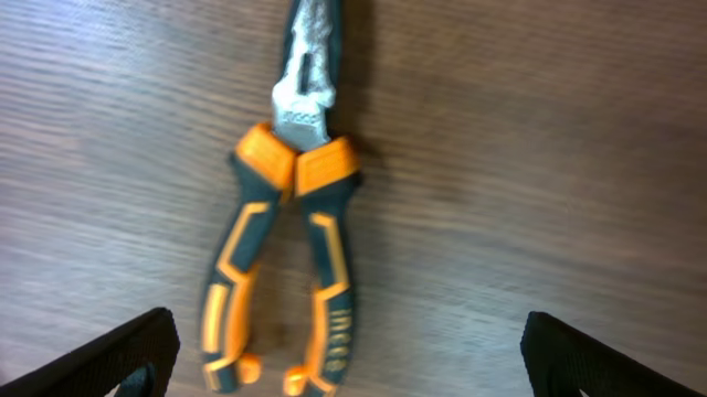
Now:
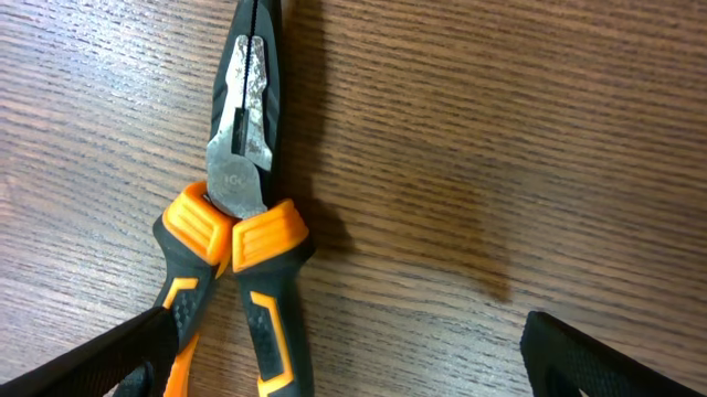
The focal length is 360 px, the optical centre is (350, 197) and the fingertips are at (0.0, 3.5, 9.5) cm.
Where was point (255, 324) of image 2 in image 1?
[316, 242]
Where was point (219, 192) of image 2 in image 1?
[285, 128]
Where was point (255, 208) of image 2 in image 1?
[317, 142]
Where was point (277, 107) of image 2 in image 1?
[338, 51]
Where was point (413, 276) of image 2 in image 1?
[444, 199]
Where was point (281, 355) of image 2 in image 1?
[337, 268]
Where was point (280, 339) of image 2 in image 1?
[336, 254]
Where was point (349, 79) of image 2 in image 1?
[388, 26]
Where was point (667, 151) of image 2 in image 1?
[657, 78]
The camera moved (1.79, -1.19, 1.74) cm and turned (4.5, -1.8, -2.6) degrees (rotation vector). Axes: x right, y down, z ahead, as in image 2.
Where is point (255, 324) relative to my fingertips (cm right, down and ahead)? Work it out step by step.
Match in image 1: (316, 242)
Lens distortion: small
With the camera's turn undone = (316, 242) rotated by (-4.5, 1.8, 2.6) degrees = (324, 270)
Parallax in x = 324 - 255 = 69 px
Pixels from centre = 324 - 350 = -26 px
Depth = (focal length · move right - pixels from centre · move ahead) / parallax = (360 · 1.79 - (-26) · 1.74) / 69 = (644.4 - (-45.24)) / 69 = 689.64 / 69 = 10.0 cm
Right of the camera = (x - centre x) · depth / focal length = (255 - 350) · 10.0 / 360 = -2.6 cm
Down from the camera = (y - centre y) · depth / focal length = (324 - 197) · 10.0 / 360 = 3.5 cm
Offset = (right, down, depth) - fingertips = (-2.6, 3.5, 10.0) - (0.0, 3.5, 9.5) = (-2.6, 0.0, 0.5) cm
Between the fingers? maybe
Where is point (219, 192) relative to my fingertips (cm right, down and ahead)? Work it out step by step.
Match in image 1: (285, 128)
Lens distortion: small
With the camera's turn undone = (285, 128) rotated by (-4.5, 1.8, 2.6) degrees = (300, 155)
Parallax in x = 300 - 219 = 81 px
Pixels from centre = 300 - 350 = -50 px
Depth = (focal length · move right - pixels from centre · move ahead) / parallax = (360 · 1.79 - (-50) · 1.74) / 81 = (644.4 - (-87)) / 81 = 731.4 / 81 = 9.0 cm
Right of the camera = (x - centre x) · depth / focal length = (219 - 350) · 9.0 / 360 = -3.3 cm
Down from the camera = (y - centre y) · depth / focal length = (192 - 197) · 9.0 / 360 = -0.1 cm
Offset = (right, down, depth) - fingertips = (-3.3, -0.1, 9.0) - (0.0, 3.5, 9.5) = (-3.3, -3.6, -0.5) cm
Between the fingers? no
